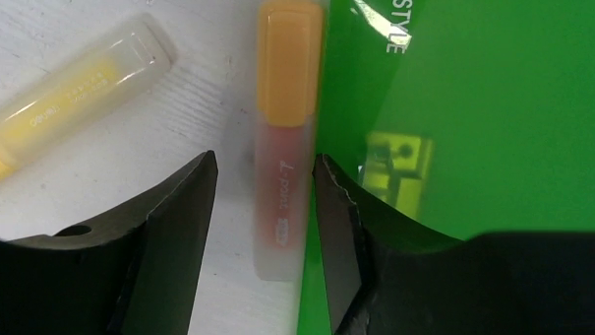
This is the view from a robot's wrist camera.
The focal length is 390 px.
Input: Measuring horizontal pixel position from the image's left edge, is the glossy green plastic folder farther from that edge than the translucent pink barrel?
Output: yes
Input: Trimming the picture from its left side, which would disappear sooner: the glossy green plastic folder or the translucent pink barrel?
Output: the translucent pink barrel
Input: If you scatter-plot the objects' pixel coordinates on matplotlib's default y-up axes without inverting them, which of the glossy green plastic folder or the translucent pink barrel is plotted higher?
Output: the translucent pink barrel
